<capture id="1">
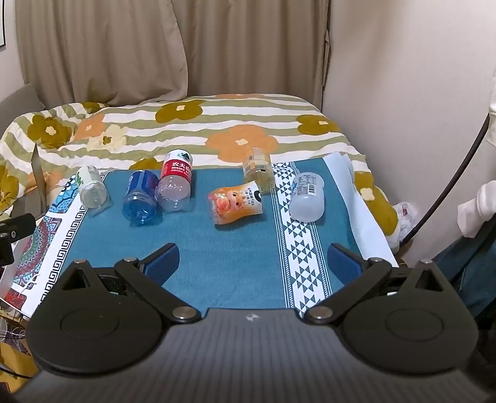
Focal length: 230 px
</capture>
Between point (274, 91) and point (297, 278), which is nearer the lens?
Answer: Point (297, 278).
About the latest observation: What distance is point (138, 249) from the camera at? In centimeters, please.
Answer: 34.4 cm.
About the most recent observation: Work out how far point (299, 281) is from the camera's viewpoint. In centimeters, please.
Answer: 31.2 cm.
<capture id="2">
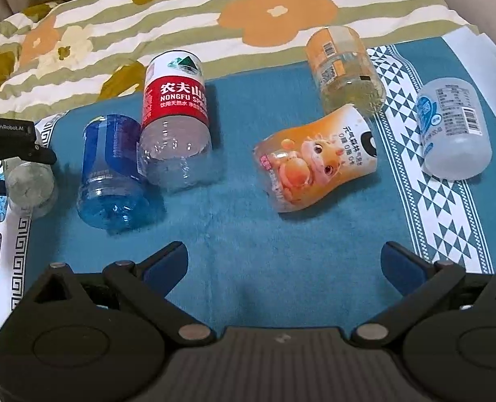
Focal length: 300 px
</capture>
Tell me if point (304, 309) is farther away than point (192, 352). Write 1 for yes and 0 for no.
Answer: 1
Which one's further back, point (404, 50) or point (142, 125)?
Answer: Point (404, 50).
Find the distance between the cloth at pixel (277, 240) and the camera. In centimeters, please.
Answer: 23.4 cm.
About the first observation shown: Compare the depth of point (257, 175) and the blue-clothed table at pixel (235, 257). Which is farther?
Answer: Point (257, 175).
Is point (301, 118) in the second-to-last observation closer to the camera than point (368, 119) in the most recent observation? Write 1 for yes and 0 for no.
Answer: 0
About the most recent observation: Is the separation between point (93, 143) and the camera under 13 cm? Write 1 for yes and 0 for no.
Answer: 0
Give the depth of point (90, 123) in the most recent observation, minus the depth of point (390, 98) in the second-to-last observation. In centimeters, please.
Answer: -53.9 cm.
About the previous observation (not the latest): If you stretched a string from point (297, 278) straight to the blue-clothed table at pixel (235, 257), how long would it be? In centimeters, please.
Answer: 9.8 cm.
